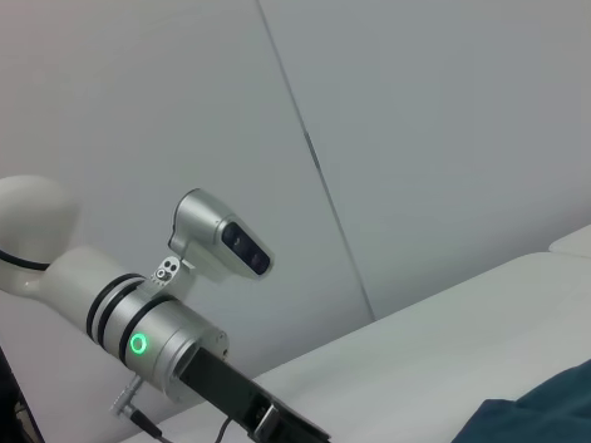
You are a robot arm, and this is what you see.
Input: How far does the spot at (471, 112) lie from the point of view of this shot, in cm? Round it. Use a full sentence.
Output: The distance between the lens and the spot at (471, 112) is 94 cm.
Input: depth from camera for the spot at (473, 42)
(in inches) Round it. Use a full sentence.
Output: Measured from the camera, the spot at (473, 42) is 36 in away.
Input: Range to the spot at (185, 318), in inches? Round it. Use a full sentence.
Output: From the lens, the spot at (185, 318) is about 21 in away.
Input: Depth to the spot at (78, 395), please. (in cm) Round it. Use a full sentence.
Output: Relative to the camera, the spot at (78, 395) sits at a depth of 87 cm.
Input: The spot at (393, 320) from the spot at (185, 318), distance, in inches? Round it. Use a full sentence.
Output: The spot at (393, 320) and the spot at (185, 318) are 15 in apart.
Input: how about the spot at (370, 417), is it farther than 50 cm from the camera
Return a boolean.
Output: True
